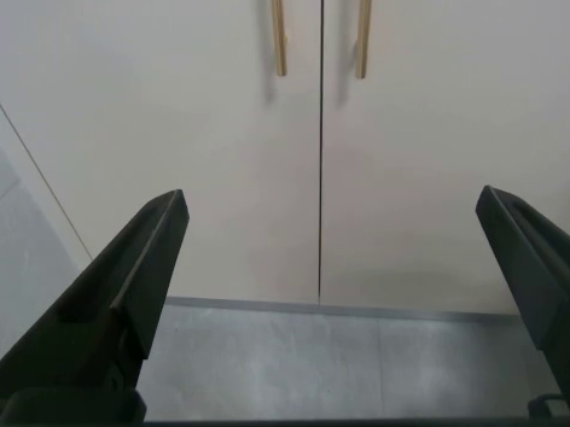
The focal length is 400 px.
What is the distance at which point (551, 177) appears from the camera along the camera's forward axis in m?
0.482

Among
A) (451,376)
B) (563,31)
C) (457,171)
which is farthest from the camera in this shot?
(451,376)

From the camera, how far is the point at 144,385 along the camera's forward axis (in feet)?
2.513

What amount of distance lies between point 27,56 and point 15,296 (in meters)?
0.337

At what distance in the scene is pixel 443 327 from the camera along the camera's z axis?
2.693 feet

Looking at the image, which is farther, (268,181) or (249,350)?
(249,350)

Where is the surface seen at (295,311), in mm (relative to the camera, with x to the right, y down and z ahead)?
(24, 216, 862)

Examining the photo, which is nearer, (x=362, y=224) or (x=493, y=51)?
(x=493, y=51)

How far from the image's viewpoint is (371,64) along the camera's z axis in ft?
1.321

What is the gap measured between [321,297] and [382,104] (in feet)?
1.319

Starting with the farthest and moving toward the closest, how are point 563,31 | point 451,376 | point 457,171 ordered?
point 451,376 > point 457,171 > point 563,31

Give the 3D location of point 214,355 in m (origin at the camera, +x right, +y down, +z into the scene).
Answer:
(-0.143, 0.289, 0.803)

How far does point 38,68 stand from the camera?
1.445ft

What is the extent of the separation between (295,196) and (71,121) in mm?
291

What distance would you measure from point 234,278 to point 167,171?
0.247 meters

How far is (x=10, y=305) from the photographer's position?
22.29 inches

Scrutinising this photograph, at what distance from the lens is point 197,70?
0.426 m

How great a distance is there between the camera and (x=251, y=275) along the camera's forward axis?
68.8cm

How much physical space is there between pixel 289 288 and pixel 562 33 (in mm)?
534

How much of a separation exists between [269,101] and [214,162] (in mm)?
118

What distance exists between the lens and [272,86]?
43.1 cm

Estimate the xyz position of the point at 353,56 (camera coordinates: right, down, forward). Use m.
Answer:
(0.070, -0.160, 0.399)

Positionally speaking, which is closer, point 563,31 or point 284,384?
point 563,31
